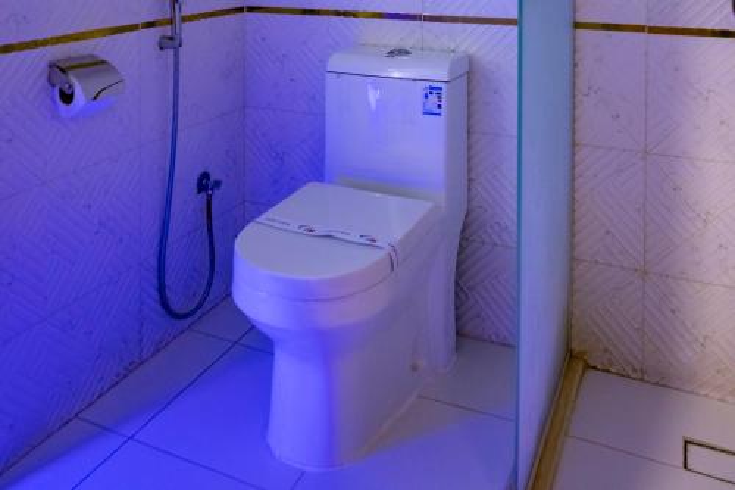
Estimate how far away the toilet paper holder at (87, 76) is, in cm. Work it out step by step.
Opposite edges: (47, 77), (123, 77)
Real size: about 16.3 cm
Size in pixels = 123 - 47 = 76 px
Focal length: about 780 px
Depth = focal length * real size / size in pixels = 780 * 16.3 / 76 = 167.3 cm
